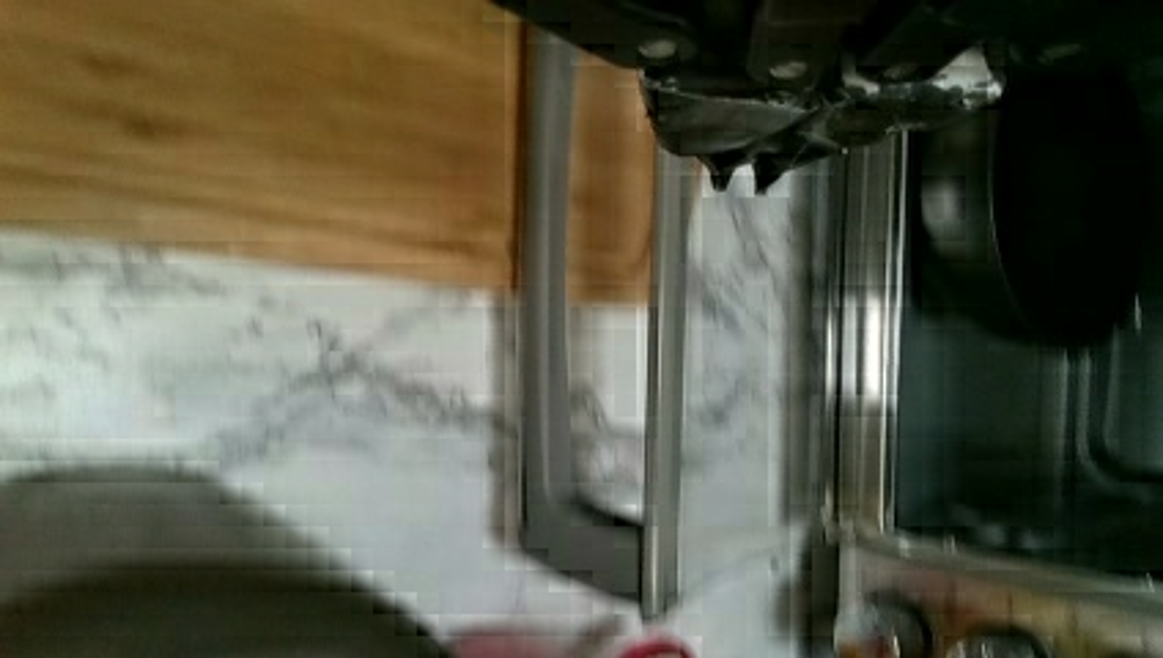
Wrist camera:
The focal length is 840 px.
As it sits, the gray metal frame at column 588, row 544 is 8cm tall.
